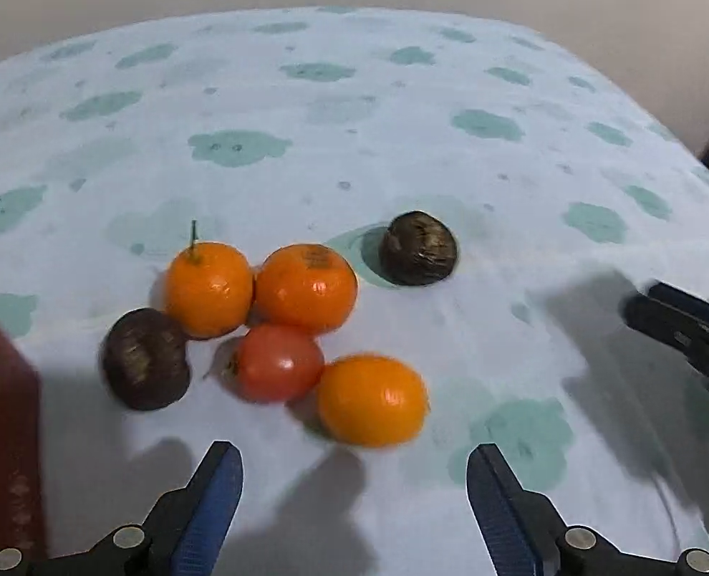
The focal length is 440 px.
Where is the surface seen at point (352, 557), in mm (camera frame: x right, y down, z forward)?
(-1, 95, 136)

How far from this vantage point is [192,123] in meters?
0.283

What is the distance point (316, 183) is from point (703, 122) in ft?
6.499

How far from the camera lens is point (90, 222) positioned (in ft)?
0.702

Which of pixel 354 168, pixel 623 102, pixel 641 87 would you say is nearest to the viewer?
pixel 354 168

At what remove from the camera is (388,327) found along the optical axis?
0.658ft

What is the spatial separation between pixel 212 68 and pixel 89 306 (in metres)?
0.260

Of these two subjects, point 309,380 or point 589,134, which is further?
point 589,134

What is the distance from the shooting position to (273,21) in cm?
44.3

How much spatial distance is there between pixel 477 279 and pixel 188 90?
265 millimetres

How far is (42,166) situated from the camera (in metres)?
0.240

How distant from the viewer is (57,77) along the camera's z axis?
324 mm

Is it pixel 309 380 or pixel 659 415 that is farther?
pixel 659 415

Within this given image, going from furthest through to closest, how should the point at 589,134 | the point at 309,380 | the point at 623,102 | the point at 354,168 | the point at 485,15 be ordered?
the point at 485,15 → the point at 623,102 → the point at 589,134 → the point at 354,168 → the point at 309,380

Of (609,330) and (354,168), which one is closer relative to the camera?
(609,330)

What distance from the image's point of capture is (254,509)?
0.463 feet

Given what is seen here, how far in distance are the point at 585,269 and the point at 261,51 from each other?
34.3 cm

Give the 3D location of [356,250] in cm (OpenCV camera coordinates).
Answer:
(0.1, -1.9, 22.8)

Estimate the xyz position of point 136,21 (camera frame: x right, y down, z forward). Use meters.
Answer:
(-0.349, -0.445, 0.561)

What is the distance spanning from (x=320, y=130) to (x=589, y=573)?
29.3 centimetres

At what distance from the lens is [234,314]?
0.171 meters

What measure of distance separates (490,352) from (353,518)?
0.102 m

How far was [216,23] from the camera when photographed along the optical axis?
0.427 meters
